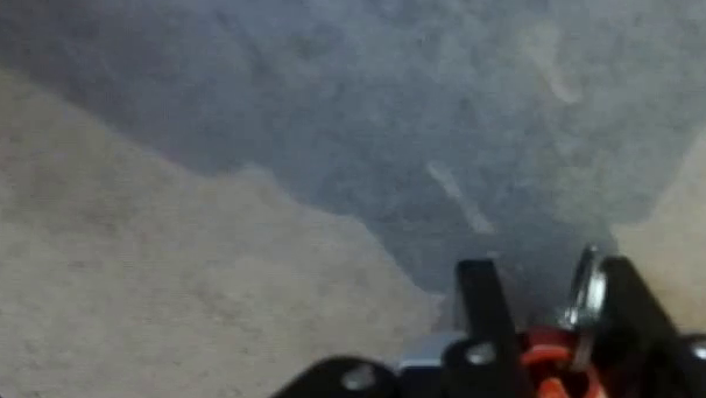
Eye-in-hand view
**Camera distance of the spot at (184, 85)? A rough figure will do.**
0.17 m

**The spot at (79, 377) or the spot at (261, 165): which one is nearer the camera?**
the spot at (261, 165)

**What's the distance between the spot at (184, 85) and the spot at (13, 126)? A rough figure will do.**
0.04 m

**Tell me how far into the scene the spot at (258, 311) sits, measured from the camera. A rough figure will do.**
0.19 m

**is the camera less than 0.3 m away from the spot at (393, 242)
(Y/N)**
Y

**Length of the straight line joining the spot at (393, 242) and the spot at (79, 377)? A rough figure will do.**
0.09 m

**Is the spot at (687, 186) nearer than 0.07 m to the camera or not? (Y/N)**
N

